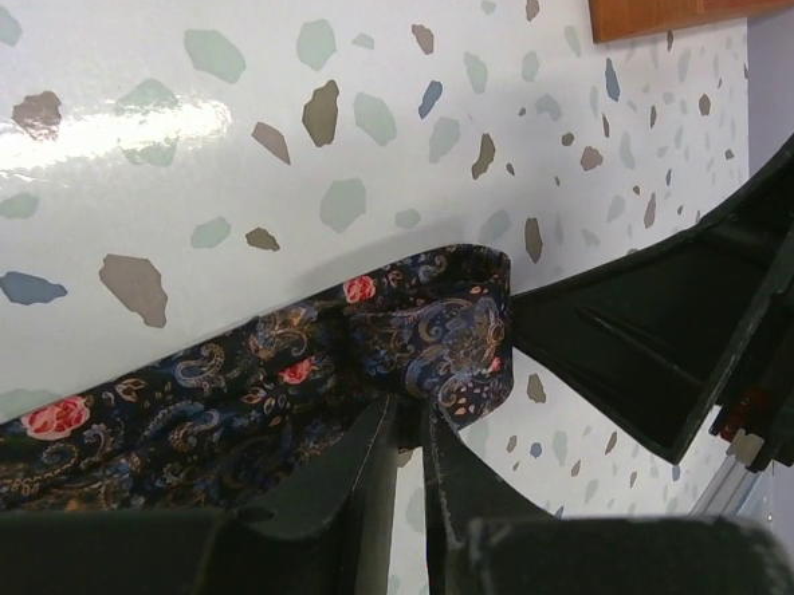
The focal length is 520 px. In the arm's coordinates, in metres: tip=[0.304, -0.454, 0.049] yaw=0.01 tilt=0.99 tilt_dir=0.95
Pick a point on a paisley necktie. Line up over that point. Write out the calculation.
Paisley necktie: at (212, 424)
Spot straight below the gripper: (408, 408)
Offset right in the image ≈ -0.046 m
Offset up in the image ≈ -0.002 m
Image right, in the arm's axes = (cos(yaw), sin(yaw)) = (cos(0.01), sin(0.01)) = (1.000, 0.010)
Image up, in the arm's axes = (-sin(yaw), cos(yaw)) = (-0.010, 1.000)
Move = offset right * image right + offset up * image up = -0.046 * (1.000, 0.010) + (-0.002) * (-0.010, 1.000) = (-0.046, -0.002) m
New position = tip + move = (0.304, -0.454) + (-0.046, -0.002) = (0.258, -0.456) m
Distance to move = sqrt((-0.046)^2 + (-0.002)^2) = 0.046 m
Already lined up (within 0.02 m)? 0.046 >= 0.02, so no
